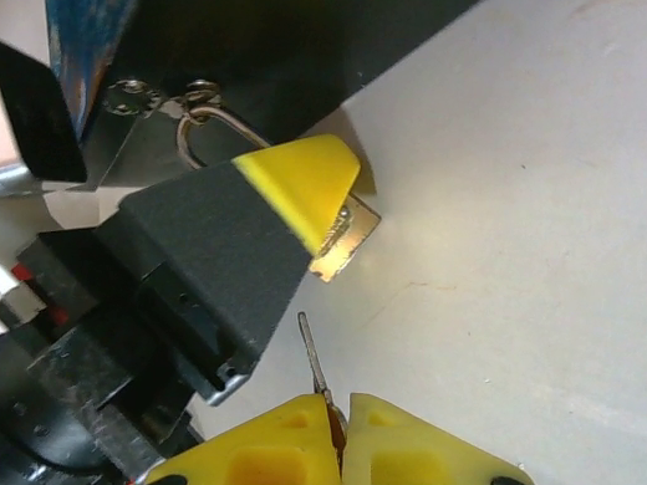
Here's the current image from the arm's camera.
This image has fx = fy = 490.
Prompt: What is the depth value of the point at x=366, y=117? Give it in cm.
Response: 17.7

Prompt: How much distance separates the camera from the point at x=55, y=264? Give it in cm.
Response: 12.4

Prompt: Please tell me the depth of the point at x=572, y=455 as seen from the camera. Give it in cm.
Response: 11.8

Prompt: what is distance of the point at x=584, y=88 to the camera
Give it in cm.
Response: 11.1

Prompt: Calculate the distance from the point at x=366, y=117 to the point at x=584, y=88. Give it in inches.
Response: 3.1

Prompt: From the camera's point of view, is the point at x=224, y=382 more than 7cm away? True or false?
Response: True.

